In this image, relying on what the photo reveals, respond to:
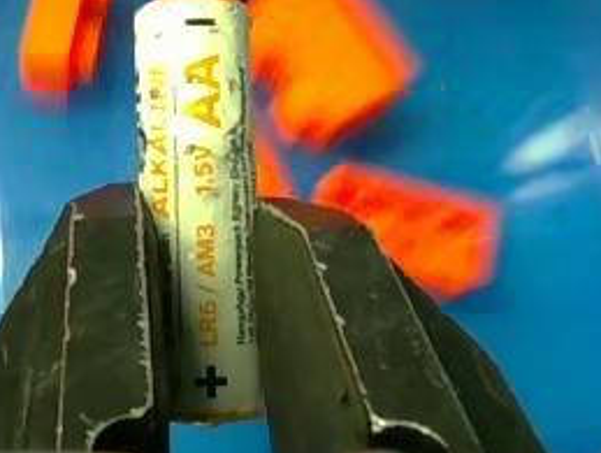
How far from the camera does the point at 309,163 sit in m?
0.183

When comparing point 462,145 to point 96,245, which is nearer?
point 96,245

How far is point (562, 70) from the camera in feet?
0.666

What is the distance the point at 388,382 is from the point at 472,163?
129 mm

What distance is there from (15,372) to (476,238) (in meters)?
0.127

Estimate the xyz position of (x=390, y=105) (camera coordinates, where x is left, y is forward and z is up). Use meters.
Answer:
(-0.018, 0.192, 0.025)

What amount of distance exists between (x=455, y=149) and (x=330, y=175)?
0.095 ft

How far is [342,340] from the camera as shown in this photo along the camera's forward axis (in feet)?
0.235

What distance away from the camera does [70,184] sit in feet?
0.567

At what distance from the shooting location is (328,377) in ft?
0.240

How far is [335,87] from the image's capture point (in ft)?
0.584

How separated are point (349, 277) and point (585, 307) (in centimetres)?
12.2

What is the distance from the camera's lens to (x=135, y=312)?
0.071 meters

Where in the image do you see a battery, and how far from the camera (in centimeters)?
[196, 203], 9.9 centimeters

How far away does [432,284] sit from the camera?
0.177 metres

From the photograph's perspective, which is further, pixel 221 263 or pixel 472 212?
pixel 472 212

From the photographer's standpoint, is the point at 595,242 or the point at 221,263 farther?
the point at 595,242

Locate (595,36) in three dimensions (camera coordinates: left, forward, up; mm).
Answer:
(-61, 204, 40)
